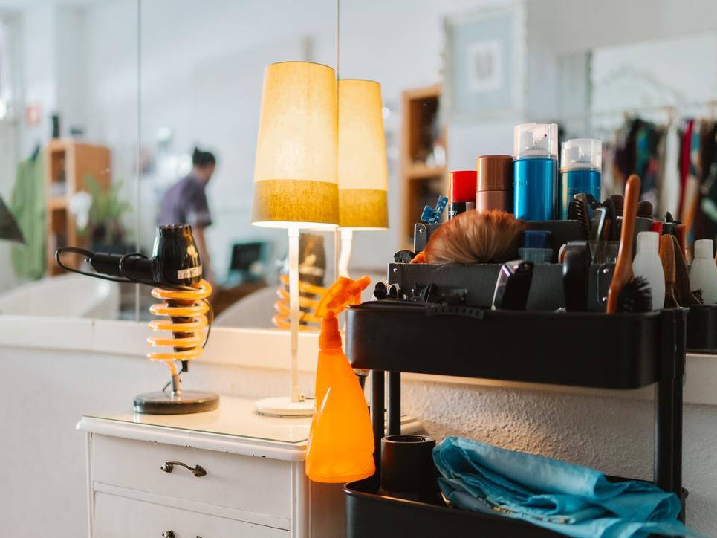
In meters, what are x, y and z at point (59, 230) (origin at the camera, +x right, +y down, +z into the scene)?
(-1.12, -0.14, 2.76)

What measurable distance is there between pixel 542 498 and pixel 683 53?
149 centimetres

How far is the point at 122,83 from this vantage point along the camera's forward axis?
315cm

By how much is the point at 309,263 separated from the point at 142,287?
1.79ft

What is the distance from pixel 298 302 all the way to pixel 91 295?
1311 mm

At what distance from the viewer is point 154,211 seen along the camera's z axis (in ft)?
9.09

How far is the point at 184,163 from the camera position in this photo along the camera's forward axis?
3218 mm

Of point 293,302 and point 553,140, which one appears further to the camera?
point 293,302

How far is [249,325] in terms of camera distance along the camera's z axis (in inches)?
67.4

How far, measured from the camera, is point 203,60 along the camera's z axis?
134 inches

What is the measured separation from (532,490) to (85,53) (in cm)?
282

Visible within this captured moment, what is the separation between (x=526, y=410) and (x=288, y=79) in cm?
71

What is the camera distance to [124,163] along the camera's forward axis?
119 inches

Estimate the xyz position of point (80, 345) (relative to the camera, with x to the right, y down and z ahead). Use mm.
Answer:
(-709, 196, 1888)

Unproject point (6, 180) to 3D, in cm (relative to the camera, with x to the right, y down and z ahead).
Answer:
(-117, -29, 246)

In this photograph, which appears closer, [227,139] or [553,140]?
[553,140]

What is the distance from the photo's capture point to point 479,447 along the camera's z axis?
110 cm

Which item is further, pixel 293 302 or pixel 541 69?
pixel 541 69

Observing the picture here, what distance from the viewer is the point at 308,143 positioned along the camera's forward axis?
1.30m

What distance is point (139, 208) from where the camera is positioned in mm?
2420

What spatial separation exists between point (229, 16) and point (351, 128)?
1920mm

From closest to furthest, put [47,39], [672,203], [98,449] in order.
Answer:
[98,449], [672,203], [47,39]

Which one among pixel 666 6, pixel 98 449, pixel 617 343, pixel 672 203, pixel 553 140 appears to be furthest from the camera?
pixel 666 6
